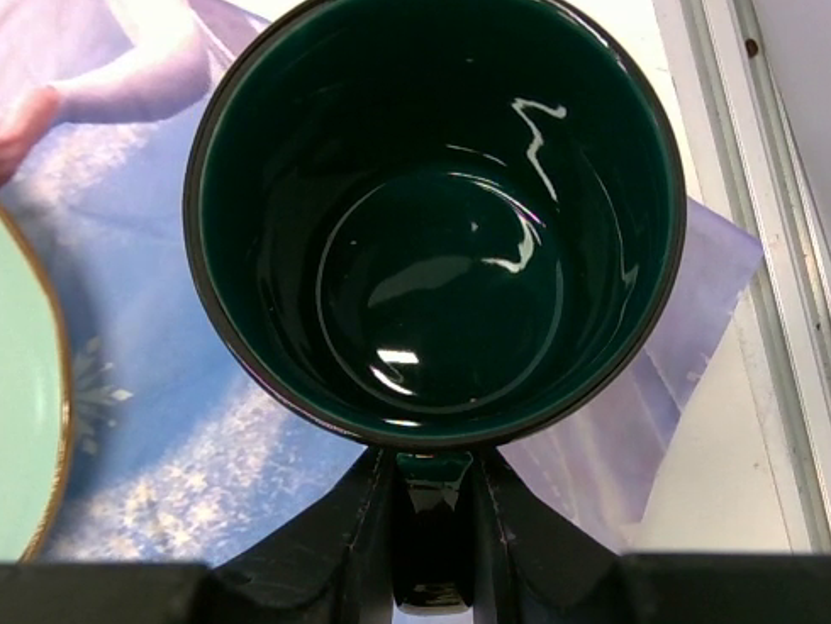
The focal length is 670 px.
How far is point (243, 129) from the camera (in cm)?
11.6
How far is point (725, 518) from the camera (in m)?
0.231
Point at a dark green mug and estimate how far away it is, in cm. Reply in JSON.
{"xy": [435, 197], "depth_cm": 15.5}
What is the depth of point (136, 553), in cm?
21.9
